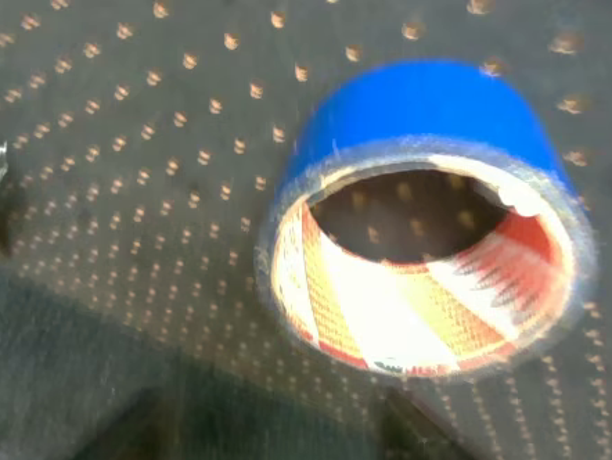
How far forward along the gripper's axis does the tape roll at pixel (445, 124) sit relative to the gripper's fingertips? 4.3 cm
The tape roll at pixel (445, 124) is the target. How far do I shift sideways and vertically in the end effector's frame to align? right by 4.2 cm; up by 4.9 cm
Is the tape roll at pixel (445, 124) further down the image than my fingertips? no
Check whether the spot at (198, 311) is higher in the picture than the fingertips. yes
